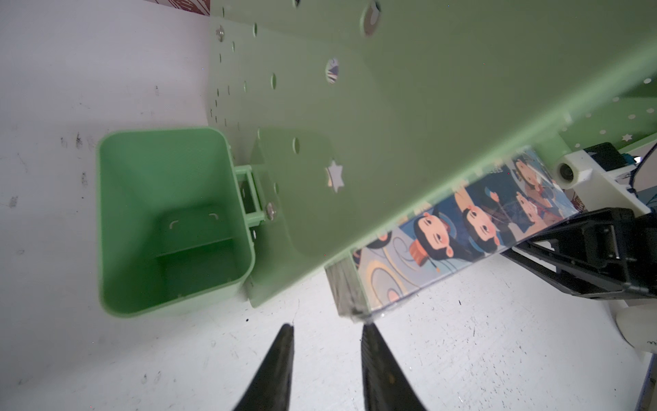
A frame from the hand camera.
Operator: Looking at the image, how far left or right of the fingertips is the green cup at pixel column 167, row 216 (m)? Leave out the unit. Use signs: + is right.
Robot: -0.135
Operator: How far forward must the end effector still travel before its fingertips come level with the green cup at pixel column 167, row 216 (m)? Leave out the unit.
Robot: 0.111
